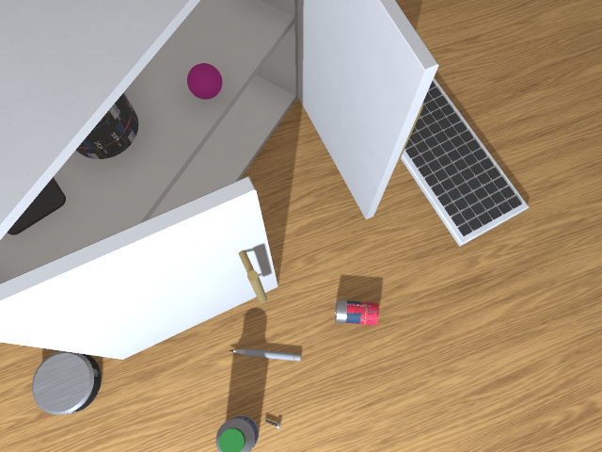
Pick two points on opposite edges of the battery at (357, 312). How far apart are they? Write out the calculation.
True size: about 6.2 cm
Endpoints: (335, 311), (378, 314)
Size in pixels = sqrt((378 - 335)^2 + (314 - 311)^2) = 43 px
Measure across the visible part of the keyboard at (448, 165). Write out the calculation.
True size: about 13.0 cm
Endpoints: (420, 187), (481, 142)
Size in pixels = sqrt((481 - 420)^2 + (187 - 142)^2) = 76 px
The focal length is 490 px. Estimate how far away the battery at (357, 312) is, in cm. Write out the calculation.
Distance from the camera = focal length * true size / size in pixels = 490 * 6.2 / 43 = 70.7 cm
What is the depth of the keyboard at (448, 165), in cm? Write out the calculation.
Distance from the camera = focal length * true size / size in pixels = 490 * 13.0 / 76 = 83.8 cm
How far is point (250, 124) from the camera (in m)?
0.821
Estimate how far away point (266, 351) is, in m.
0.709
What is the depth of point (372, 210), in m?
0.747
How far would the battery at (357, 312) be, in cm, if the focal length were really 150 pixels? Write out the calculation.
Distance from the camera = focal length * true size / size in pixels = 150 * 6.2 / 43 = 21.6 cm
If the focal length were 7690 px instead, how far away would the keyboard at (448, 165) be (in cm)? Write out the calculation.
Distance from the camera = focal length * true size / size in pixels = 7690 * 13.0 / 76 = 1315.4 cm
